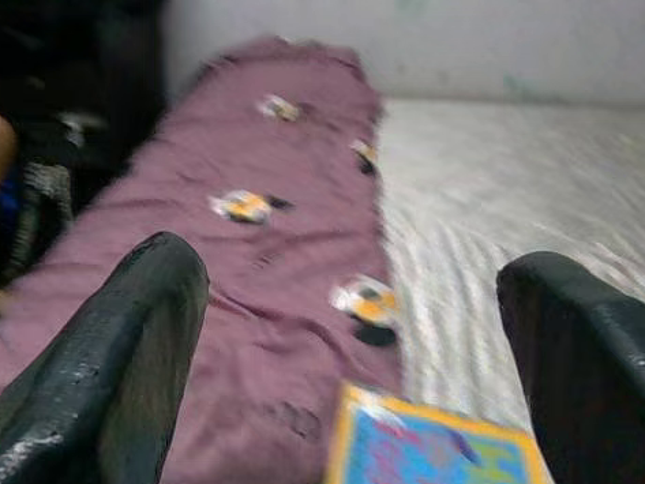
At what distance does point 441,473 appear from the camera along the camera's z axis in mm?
460

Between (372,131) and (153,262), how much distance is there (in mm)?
1169

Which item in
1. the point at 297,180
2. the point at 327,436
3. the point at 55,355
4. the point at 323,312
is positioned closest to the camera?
the point at 55,355

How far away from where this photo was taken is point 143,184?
942mm

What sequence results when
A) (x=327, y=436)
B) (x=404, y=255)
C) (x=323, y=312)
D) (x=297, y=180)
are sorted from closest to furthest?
(x=327, y=436) < (x=323, y=312) < (x=404, y=255) < (x=297, y=180)

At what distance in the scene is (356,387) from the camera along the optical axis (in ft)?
1.726

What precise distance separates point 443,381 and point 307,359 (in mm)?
146

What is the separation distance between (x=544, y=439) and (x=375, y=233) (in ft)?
2.442

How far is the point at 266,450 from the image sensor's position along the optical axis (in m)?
0.444

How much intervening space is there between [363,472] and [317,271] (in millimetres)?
309

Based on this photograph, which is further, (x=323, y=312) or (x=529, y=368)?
(x=323, y=312)

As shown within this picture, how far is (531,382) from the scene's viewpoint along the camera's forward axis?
0.094 metres

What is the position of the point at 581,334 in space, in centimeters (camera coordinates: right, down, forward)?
(3.5, 1.3, 7.6)

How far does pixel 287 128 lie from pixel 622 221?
0.659m

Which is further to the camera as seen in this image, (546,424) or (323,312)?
(323,312)

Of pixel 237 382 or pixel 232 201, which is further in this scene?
pixel 232 201

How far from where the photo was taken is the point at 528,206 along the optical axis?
0.954 meters

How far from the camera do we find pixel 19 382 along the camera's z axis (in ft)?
0.200

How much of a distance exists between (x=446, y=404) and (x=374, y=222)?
1.182ft

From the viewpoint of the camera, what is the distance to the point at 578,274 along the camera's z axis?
0.289 ft

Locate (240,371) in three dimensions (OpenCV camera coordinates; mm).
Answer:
(-77, 122, 523)

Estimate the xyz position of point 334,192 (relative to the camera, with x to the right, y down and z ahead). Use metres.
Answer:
(0.020, -0.082, 0.936)

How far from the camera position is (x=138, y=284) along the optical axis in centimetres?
7.9
